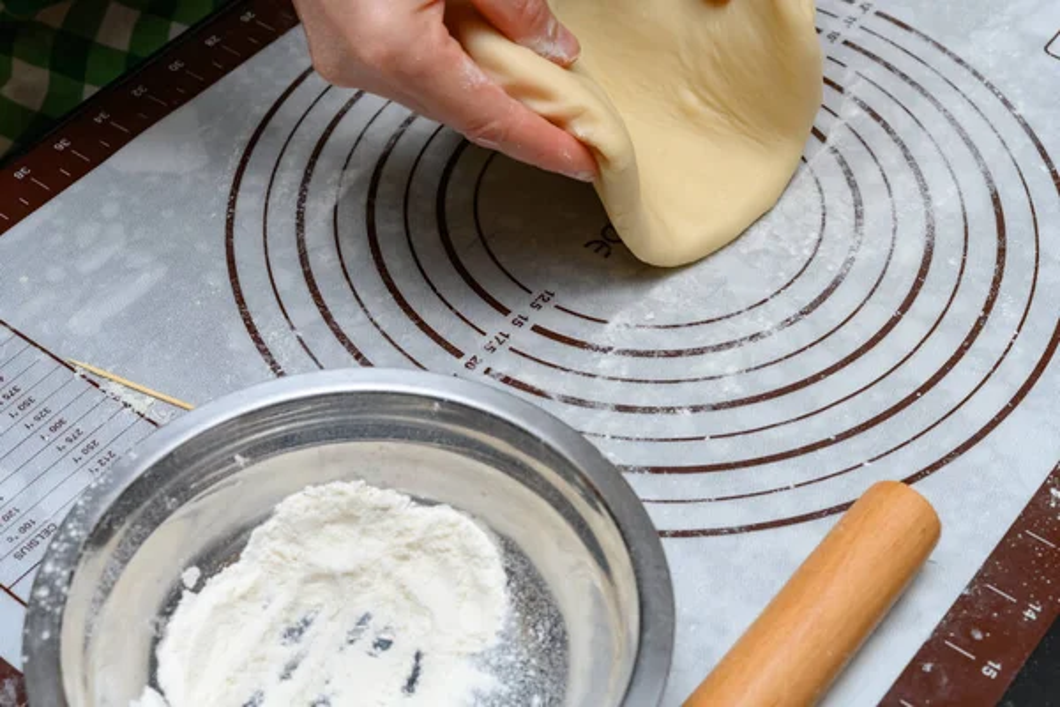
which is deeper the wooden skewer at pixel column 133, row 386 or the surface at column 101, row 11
The surface at column 101, row 11.
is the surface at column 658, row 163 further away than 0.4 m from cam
Yep.
